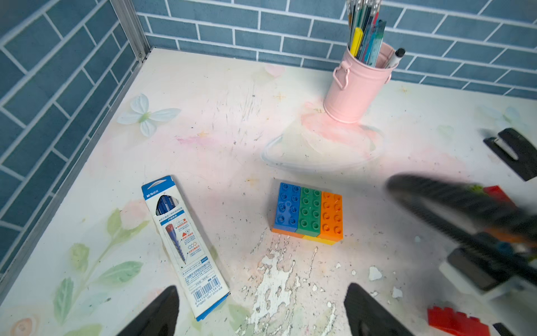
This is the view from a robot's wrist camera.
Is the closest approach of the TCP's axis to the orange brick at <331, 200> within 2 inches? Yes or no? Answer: no
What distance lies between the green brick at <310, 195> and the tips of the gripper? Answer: 8.2 inches
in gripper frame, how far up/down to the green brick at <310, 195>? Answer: 2.5 inches down
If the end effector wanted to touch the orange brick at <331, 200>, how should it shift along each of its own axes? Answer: 4.1 inches to the right / 2.6 inches down / 7.0 inches forward
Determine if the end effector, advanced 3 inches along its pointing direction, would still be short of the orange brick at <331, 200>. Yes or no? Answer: yes
